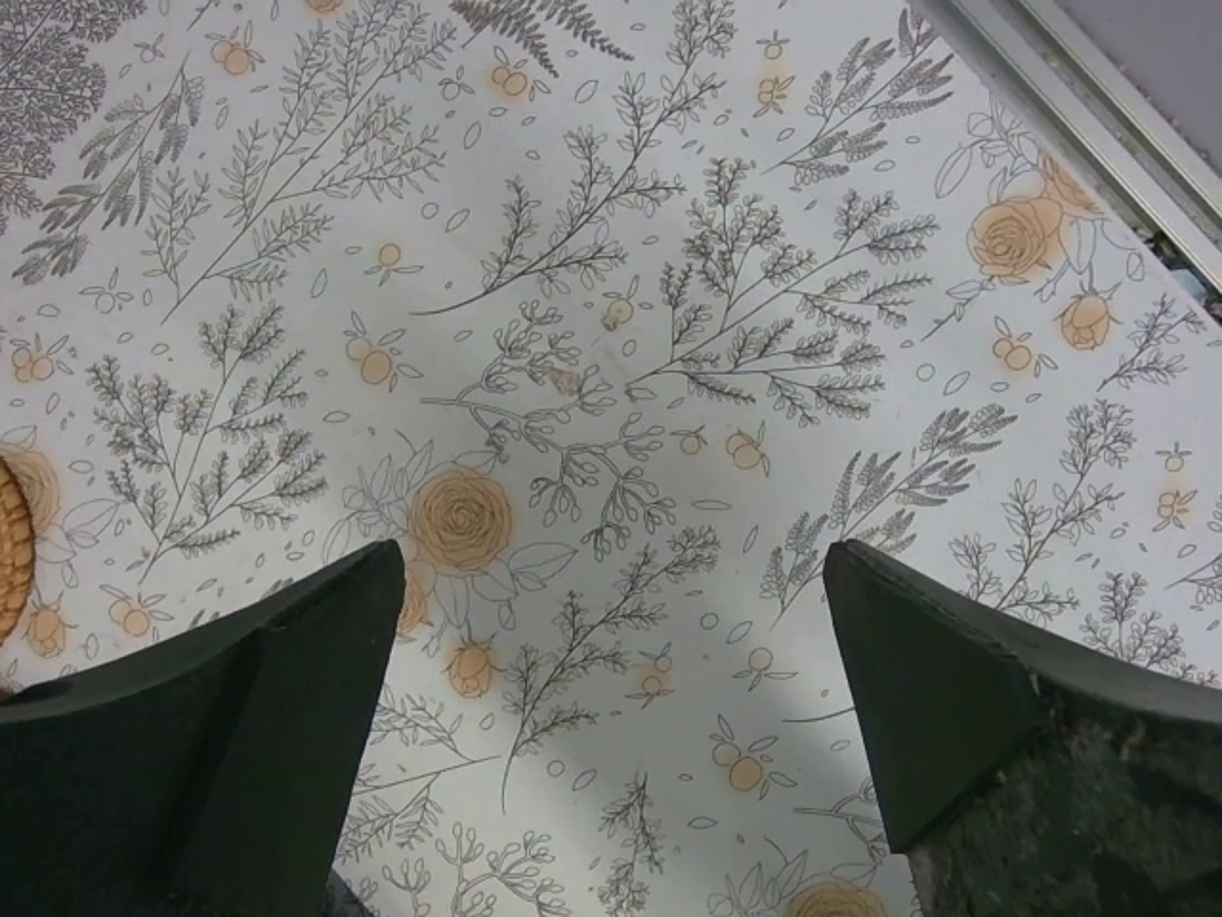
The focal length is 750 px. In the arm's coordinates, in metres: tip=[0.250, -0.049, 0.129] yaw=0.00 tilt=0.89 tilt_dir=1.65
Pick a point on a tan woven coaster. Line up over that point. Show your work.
Tan woven coaster: pixel (14, 514)
Spot straight below the gripper: (652, 523)
Offset right in the picture: about -0.247 m
Offset up in the picture: about 0.003 m
Picture right, in the arm's axes = (cos(yaw), sin(yaw)) = (cos(0.00), sin(0.00)) = (1.000, 0.000)
Picture up, in the arm's axes = (-sin(yaw), cos(yaw)) = (0.000, 1.000)
Move = offset right * picture right + offset up * picture up = -0.247 * (1.000, 0.000) + 0.003 * (0.000, 1.000) = (-0.247, 0.003) m
New position = tip + move = (0.250, -0.049) + (-0.247, 0.003) = (0.003, -0.046) m
Length of the move = sqrt((-0.247)^2 + 0.003^2) = 0.247 m
Lined up already (within 0.02 m)? 0.247 >= 0.02, so no
